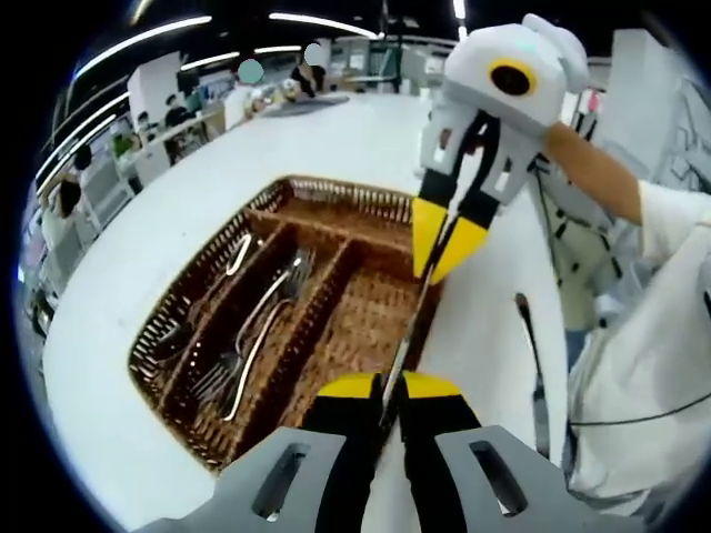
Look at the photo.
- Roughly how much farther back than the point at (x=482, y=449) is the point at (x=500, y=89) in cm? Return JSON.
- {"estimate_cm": 3.9}
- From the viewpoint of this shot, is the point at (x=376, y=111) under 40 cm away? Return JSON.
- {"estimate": false}
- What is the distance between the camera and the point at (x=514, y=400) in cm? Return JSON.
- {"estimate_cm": 17.7}
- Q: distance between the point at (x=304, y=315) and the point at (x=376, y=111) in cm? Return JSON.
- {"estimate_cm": 99.0}
